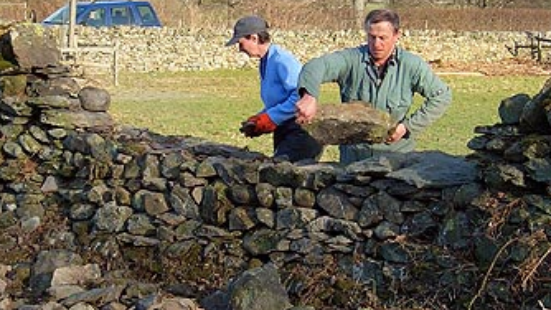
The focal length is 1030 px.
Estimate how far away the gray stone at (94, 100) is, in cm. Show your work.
Edge pixels: (77, 97), (110, 97)
True size ≈ 27.7 cm
Size in the image = 110 - 77 = 33 px
Distance from the camera = focal length × true size / size in the image = 1030 × 27.7 / 33 = 864.6 cm
